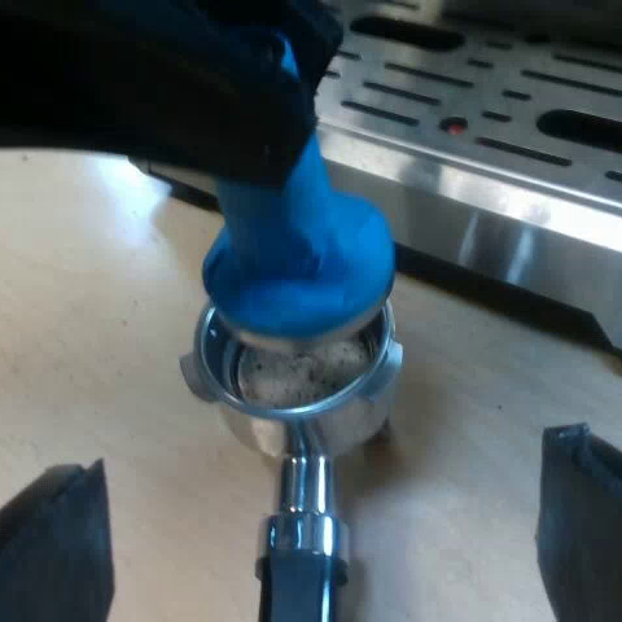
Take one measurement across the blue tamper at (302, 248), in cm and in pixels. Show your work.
Physical span ≈ 4.9 cm
Endpoints: (209, 295), (378, 210)
Span in pixels = √((378 − 209)² + (295 − 210)²) = 189 px
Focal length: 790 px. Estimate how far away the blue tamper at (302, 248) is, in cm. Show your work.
Distance = focal length × physical span / span in pixels = 790 × 4.9 / 189 = 20.5 cm
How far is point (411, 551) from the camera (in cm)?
24.8
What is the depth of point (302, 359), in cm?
23.0
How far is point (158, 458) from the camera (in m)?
0.287
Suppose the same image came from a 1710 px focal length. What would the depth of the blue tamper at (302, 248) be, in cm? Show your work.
Distance = focal length × physical span / span in pixels = 1710 × 4.9 / 189 = 44.3 cm
